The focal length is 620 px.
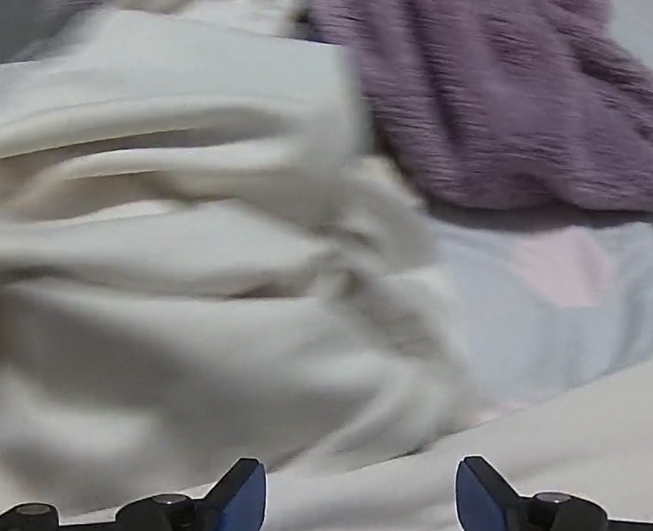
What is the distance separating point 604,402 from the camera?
0.329 metres

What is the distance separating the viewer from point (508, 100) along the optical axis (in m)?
0.388

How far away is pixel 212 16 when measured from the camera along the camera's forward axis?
1.195 ft

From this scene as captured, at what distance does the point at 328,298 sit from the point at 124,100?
10.1cm

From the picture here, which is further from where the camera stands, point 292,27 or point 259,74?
point 292,27

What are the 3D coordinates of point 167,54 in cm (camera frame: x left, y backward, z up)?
(7.7, -28.4, 10.3)

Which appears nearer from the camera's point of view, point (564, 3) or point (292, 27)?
point (292, 27)

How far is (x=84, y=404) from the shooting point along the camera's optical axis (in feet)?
0.602

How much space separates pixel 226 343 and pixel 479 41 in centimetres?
31.7

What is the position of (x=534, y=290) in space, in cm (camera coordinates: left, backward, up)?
(-13.5, -38.9, -1.5)

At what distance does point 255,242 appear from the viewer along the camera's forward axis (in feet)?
0.664

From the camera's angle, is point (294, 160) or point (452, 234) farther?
point (452, 234)

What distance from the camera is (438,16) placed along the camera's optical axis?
0.402m

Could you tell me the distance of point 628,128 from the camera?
0.422 m

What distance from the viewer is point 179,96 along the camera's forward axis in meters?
0.211

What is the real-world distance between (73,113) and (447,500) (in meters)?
0.203

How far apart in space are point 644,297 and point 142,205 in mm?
326

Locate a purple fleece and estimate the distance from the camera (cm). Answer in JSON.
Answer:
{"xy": [488, 42], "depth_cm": 40.9}
